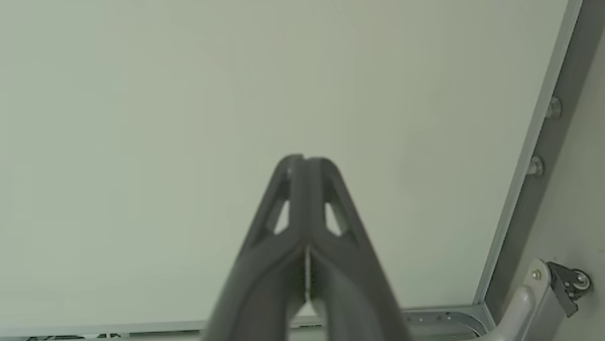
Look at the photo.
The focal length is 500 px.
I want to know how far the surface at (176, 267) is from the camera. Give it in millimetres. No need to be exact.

848 millimeters

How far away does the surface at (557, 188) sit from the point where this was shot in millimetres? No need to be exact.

827 millimeters

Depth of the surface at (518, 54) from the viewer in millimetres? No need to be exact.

681 millimeters

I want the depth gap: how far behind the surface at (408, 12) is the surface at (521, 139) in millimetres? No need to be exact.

132 millimeters

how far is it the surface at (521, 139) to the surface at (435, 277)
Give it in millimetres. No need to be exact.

307 millimeters

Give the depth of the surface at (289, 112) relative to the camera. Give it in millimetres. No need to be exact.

704 millimeters

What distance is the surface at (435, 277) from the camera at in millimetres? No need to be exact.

927 millimeters

